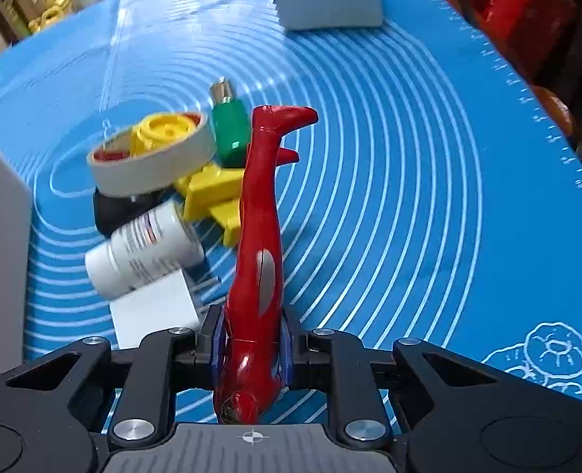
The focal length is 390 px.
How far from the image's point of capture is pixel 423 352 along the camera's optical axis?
87 mm

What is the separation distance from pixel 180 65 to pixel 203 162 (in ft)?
0.50

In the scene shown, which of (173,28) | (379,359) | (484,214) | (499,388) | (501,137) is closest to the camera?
(499,388)

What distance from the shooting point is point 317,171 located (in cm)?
23.2

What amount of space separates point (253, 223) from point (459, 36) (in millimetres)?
276

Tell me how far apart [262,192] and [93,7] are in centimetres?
50.7

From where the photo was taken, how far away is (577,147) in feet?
1.81

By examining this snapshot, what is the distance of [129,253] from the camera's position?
188mm

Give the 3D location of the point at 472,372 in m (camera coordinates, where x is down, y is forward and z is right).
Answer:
(0.030, 0.077, 0.041)

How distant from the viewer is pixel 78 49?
0.37m

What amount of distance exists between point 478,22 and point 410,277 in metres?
0.55

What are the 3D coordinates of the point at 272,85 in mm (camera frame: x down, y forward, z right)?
(-111, 275, -12)

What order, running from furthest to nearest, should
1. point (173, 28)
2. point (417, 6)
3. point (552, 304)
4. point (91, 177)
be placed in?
1. point (173, 28)
2. point (417, 6)
3. point (91, 177)
4. point (552, 304)

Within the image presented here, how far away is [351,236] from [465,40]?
0.688ft

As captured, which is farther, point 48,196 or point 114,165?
point 48,196

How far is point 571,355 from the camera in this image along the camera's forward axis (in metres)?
0.16

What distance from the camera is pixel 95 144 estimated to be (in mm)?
279

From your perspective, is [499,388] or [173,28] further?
[173,28]

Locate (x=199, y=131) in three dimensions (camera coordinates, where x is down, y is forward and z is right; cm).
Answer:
(-5.8, 20.7, -5.0)

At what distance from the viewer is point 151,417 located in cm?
5.9

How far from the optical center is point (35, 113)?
325 millimetres

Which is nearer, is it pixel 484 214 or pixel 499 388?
pixel 499 388

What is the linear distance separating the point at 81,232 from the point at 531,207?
0.29 meters
